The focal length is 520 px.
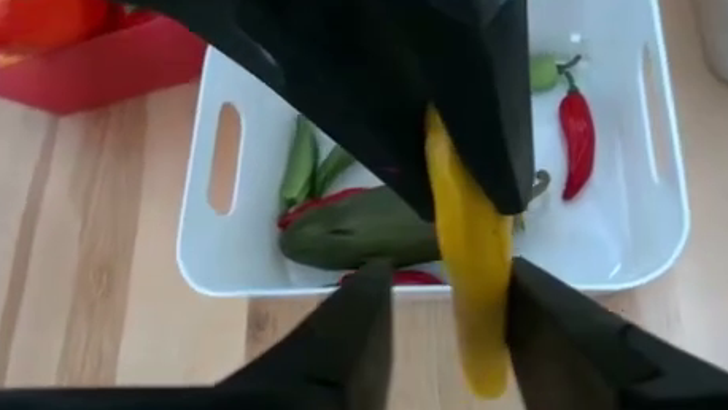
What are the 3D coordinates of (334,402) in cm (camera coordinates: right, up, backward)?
(-0.3, -2.1, -5.6)

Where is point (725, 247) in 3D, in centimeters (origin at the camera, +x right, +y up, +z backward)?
(16.1, -1.9, -21.7)

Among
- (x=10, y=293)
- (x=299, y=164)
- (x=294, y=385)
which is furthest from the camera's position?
(x=10, y=293)

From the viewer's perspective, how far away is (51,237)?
14.63 inches

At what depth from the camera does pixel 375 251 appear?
24.3 cm

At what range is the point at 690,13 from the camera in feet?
0.832

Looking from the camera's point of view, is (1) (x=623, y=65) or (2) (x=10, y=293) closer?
(1) (x=623, y=65)

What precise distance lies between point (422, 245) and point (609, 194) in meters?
0.094

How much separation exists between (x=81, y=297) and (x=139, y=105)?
13.7 centimetres

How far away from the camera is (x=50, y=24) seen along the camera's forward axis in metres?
0.283

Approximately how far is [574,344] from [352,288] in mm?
37

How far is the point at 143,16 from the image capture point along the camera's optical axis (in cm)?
31.3

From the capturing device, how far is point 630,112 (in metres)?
0.216

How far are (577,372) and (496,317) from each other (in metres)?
0.027

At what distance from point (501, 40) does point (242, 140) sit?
0.216m

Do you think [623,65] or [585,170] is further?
[585,170]

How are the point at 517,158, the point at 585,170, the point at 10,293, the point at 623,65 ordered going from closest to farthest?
the point at 517,158, the point at 623,65, the point at 585,170, the point at 10,293

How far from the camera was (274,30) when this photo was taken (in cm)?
7.8

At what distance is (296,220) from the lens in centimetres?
26.9

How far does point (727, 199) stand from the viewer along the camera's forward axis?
8.76 inches

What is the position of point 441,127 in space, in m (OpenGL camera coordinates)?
(0.013, 0.013, -0.083)

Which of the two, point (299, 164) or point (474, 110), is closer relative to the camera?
point (474, 110)

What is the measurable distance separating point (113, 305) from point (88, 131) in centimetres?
13.9
